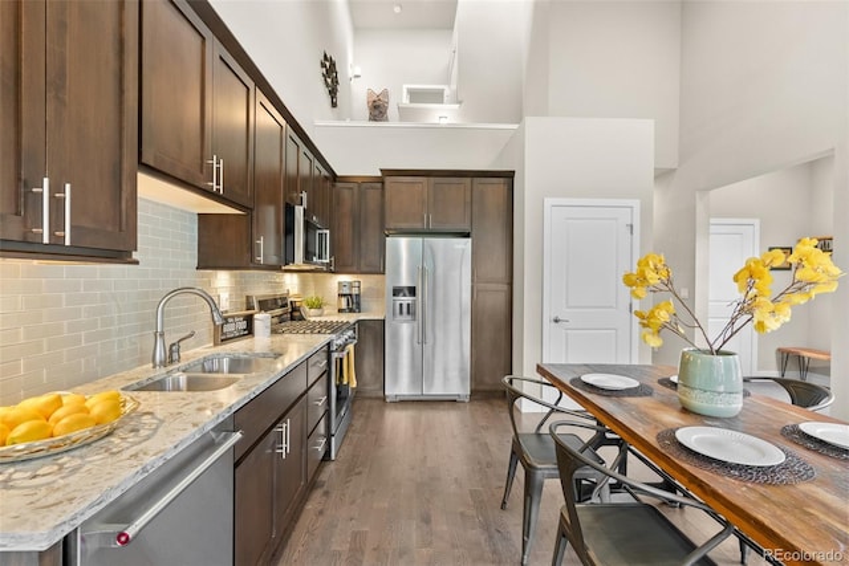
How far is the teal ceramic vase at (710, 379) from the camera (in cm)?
151.1
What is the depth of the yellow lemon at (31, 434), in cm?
93.0
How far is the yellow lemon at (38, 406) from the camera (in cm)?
103.4
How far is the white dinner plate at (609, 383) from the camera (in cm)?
200.4
